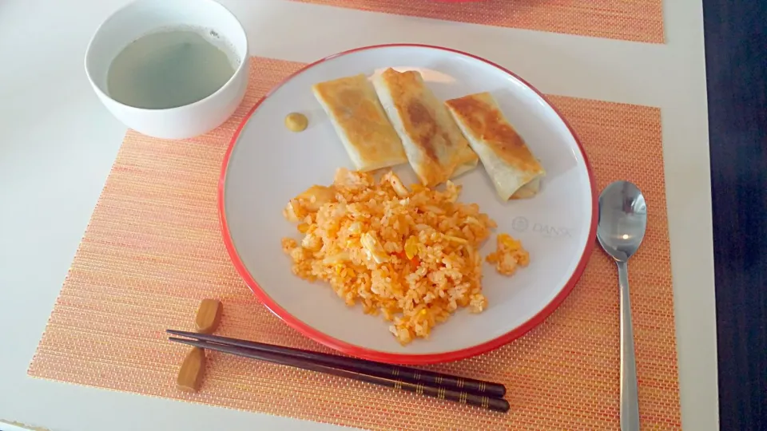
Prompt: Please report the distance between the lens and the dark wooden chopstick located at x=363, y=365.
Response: The dark wooden chopstick located at x=363, y=365 sits about 19.2 inches away.

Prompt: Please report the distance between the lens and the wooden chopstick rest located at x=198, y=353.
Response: The wooden chopstick rest located at x=198, y=353 sits about 19.7 inches away.

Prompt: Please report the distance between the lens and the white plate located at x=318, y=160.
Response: The white plate located at x=318, y=160 sits about 22.8 inches away.

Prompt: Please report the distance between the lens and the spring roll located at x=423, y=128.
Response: The spring roll located at x=423, y=128 sits about 22.7 inches away.

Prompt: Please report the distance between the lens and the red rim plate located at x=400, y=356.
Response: The red rim plate located at x=400, y=356 sits about 18.8 inches away.

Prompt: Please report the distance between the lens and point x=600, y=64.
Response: Point x=600, y=64 sits about 25.2 inches away.

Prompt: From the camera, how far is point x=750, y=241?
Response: About 26.6 inches.

